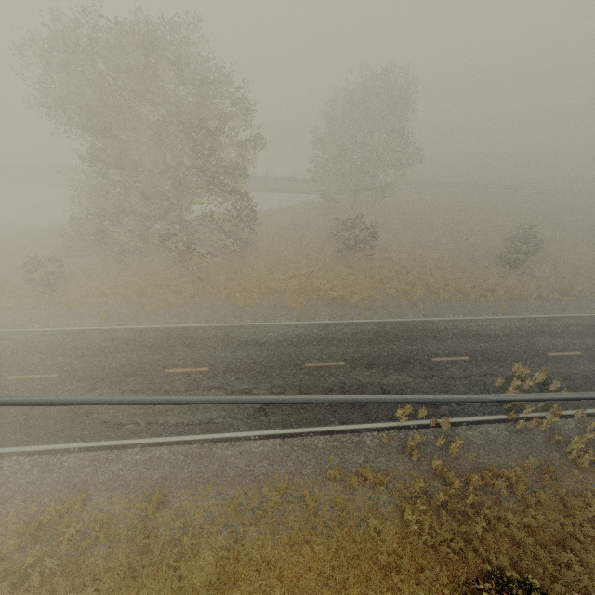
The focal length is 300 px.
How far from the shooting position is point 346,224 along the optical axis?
26.3m

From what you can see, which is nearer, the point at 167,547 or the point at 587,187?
the point at 167,547

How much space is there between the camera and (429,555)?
10391 mm

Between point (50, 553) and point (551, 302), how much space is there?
3174 centimetres

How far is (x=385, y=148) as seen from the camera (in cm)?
2844

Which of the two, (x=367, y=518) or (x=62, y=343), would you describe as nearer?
(x=367, y=518)

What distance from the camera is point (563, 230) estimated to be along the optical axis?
112 feet

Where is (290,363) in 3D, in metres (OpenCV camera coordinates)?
(-0.38, 3.61, 16.39)

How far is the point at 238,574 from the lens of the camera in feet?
32.1

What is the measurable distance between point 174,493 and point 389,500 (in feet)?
27.2

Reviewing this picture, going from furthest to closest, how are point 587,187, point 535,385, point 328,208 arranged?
1. point 587,187
2. point 328,208
3. point 535,385

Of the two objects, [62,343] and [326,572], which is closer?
[326,572]

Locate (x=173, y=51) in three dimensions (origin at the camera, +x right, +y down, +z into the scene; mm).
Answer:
(-6838, -13548, 16391)

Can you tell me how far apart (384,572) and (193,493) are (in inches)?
286

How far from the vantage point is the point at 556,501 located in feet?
39.0

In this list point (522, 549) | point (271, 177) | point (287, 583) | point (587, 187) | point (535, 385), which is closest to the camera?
point (287, 583)

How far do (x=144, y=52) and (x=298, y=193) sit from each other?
27.0 meters

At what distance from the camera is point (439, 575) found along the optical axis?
9.84 metres

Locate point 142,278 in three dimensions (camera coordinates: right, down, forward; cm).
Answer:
(-1170, -144, 2248)

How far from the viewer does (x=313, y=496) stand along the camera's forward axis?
448 inches

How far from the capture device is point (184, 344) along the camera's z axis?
17125mm
